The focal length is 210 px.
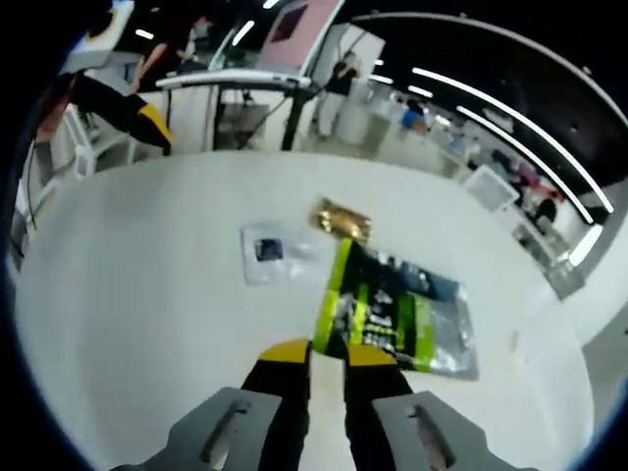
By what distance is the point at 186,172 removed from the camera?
0.212m

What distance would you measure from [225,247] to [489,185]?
5.166 feet

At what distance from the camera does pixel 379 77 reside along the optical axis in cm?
307.4

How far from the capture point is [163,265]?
12.1cm

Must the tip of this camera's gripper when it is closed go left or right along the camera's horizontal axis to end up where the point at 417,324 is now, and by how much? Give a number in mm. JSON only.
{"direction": "right", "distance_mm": 64}

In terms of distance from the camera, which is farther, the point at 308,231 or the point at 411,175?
the point at 411,175

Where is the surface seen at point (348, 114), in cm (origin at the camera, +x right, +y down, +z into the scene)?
(34.0, -205.4, 279.1)

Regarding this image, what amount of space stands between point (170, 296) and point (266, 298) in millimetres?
70

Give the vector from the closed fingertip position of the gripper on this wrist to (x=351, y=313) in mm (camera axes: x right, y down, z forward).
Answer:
(7, -5, 19)

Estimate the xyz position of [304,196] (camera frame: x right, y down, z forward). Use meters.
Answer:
(-0.027, -0.058, 0.244)

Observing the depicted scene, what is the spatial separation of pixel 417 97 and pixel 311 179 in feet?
13.866

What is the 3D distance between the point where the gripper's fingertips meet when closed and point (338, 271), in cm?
5.7

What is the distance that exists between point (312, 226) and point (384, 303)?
10.1cm

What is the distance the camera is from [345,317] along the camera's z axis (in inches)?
5.64

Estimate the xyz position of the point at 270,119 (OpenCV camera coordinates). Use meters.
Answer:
(-0.443, -0.987, 1.371)

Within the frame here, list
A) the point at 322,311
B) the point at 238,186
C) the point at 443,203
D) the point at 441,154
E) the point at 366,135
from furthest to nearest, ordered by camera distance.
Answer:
the point at 366,135 > the point at 441,154 > the point at 443,203 > the point at 238,186 > the point at 322,311

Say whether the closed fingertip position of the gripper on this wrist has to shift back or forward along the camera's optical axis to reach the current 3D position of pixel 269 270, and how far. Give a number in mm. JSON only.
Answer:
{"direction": "forward", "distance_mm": 25}

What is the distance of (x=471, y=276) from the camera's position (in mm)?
240

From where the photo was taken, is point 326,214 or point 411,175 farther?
point 411,175

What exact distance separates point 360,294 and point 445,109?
4322mm

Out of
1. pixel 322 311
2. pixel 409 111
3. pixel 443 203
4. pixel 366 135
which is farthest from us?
pixel 366 135

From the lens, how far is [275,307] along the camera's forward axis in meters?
0.133

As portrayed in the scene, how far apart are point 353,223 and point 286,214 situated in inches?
2.97

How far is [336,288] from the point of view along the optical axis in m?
0.160

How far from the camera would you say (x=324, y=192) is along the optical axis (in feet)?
0.867

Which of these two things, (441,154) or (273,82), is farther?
(441,154)

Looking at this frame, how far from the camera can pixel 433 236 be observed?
0.911 ft
